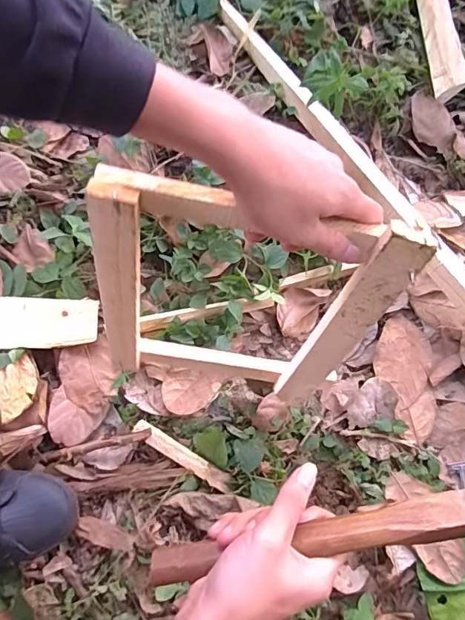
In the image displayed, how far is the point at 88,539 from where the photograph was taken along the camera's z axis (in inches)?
20.72

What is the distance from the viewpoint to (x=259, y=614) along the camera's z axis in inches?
11.61

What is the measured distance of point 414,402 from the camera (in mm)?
611

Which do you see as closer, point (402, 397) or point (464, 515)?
point (464, 515)

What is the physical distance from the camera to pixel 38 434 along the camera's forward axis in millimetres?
569

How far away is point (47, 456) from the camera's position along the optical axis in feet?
1.897

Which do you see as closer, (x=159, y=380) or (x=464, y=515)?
(x=464, y=515)

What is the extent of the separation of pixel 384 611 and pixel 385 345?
324 millimetres

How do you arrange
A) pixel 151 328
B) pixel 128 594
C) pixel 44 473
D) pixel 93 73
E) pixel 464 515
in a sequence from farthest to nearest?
pixel 151 328 > pixel 44 473 > pixel 128 594 > pixel 464 515 > pixel 93 73

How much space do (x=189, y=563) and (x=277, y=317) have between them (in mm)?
384

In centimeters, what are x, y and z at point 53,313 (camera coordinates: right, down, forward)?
(-23.1, 0.5, 61.2)

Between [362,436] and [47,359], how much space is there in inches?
17.21

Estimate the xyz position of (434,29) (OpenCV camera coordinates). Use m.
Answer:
(0.345, -0.475, 0.754)

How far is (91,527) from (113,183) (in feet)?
1.322

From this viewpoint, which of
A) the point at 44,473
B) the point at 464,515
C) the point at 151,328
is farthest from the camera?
the point at 151,328

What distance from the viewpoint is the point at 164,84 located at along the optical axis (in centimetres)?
24.2

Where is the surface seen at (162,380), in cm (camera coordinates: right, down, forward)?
(-9.1, 9.5, 61.8)

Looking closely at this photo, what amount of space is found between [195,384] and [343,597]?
30.9 cm

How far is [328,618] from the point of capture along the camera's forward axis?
0.502 metres

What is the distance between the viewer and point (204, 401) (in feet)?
2.012

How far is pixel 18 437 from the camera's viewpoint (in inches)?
22.22

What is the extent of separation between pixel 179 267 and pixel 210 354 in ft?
0.520

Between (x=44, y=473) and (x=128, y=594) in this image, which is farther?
(x=44, y=473)
